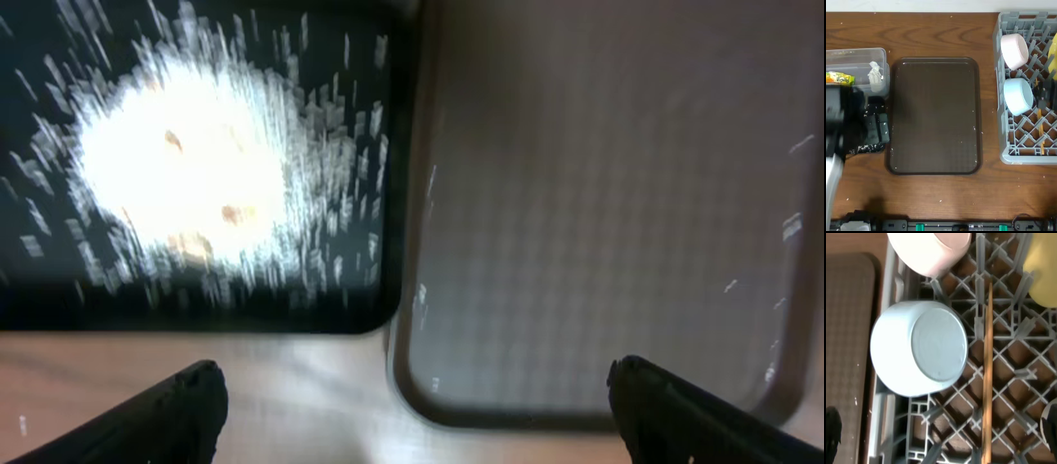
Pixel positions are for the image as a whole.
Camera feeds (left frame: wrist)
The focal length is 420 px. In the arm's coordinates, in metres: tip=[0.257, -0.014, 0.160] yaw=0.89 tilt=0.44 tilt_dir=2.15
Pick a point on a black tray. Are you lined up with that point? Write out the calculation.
Black tray: at (349, 303)
Where the gripper would land: (375, 276)
Offset right in the image ~ -0.016 m
Offset up in the image ~ -0.017 m
Image right, in the arm's axes = (cos(yaw), sin(yaw)) = (cos(0.89), sin(0.89)) = (0.629, 0.777)
Image up, in the arm's axes = (-sin(yaw), cos(yaw)) = (-0.777, 0.629)
Move = offset right * image right + offset up * image up = -0.016 * (0.629, 0.777) + (-0.017) * (-0.777, 0.629) = (0.003, -0.023) m
Target = tip + move = (0.257, -0.014) + (0.003, -0.023) = (0.260, -0.037) m
Distance to move = sqrt(0.003**2 + (-0.023)**2) = 0.023 m
Lined up (within 0.02 m)? 0.023 >= 0.02, so no
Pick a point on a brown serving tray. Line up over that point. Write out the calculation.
Brown serving tray: at (605, 194)
Where the gripper would land: (375, 276)
Offset right in the image ~ 0.150 m
Offset up in the image ~ 0.053 m
Image right, in the arm's axes = (cos(yaw), sin(yaw)) = (cos(0.89), sin(0.89)) = (0.629, 0.777)
Image up, in the arm's axes = (-sin(yaw), cos(yaw)) = (-0.777, 0.629)
Move = offset right * image right + offset up * image up = 0.150 * (0.629, 0.777) + 0.053 * (-0.777, 0.629) = (0.053, 0.150) m
Target = tip + move = (0.257, -0.014) + (0.053, 0.150) = (0.310, 0.136) m
Distance to move = sqrt(0.053**2 + 0.150**2) = 0.159 m
Lined up before moving (within 0.02 m)? 0.159 >= 0.02, so no
